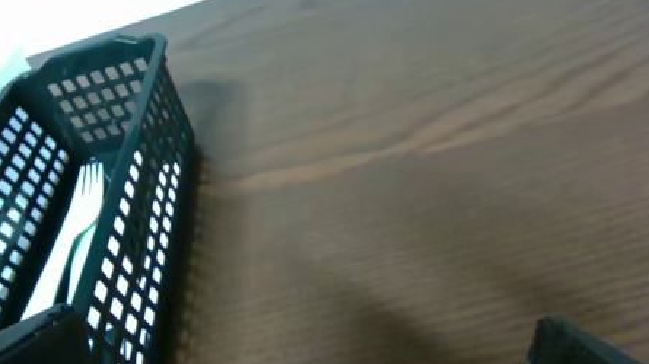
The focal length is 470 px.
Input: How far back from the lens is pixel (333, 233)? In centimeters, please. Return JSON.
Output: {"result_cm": 28.0}
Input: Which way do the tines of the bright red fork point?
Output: The fork is white, not red; its tines point up.
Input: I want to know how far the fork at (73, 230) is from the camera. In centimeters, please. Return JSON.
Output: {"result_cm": 31.6}
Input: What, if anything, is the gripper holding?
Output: The gripper doesn't appear to be holding anything.
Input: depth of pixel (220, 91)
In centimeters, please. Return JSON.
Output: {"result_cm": 41.7}
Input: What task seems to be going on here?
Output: Probably putting away or picking up cutlery
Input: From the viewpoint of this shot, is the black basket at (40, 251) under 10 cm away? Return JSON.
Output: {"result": false}
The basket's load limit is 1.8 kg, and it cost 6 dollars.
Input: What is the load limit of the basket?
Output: 1.8 kg
